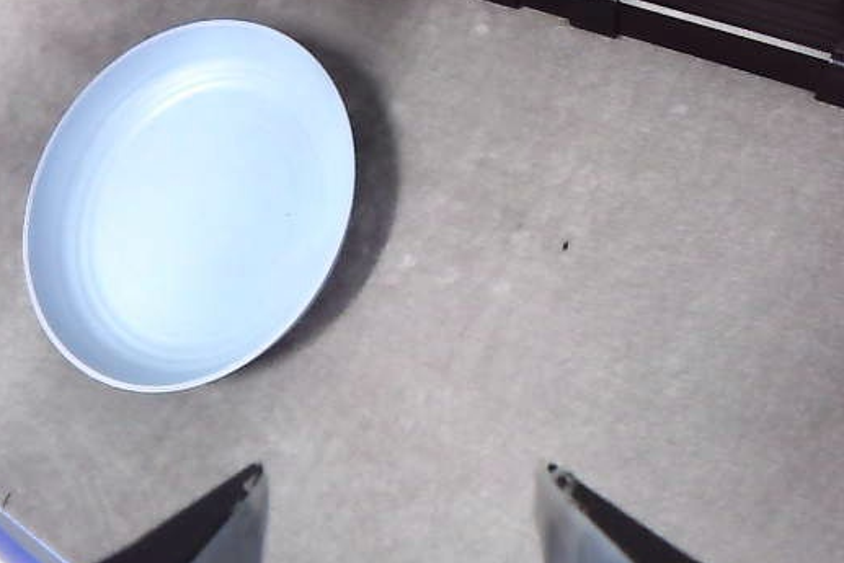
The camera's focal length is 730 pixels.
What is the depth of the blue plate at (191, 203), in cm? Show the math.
Real size ~ 19.9 cm
Edge pixels: (72, 363), (306, 51)
Size in pixels = sqrt((306 - 72)**2 + (363 - 51)**2) = 390 px
Distance = focal length * real size / size in pixels = 730 * 19.9 / 390 = 37.2 cm
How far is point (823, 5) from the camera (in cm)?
30.8
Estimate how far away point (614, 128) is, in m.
0.337
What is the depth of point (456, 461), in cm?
33.2
